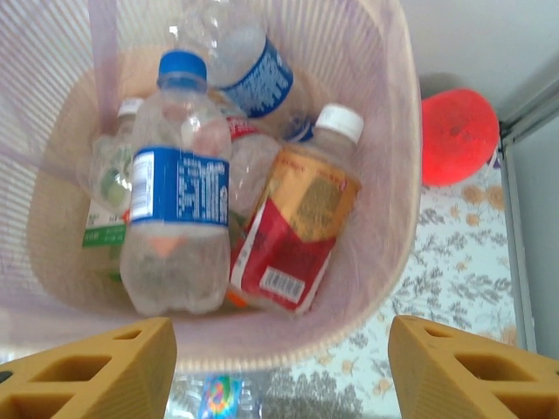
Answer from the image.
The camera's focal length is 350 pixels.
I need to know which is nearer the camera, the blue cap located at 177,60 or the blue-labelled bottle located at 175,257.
blue-labelled bottle
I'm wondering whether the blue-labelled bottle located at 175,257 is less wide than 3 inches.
yes
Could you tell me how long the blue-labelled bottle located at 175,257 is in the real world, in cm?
15.6
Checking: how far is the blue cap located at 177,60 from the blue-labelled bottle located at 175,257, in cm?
12.2
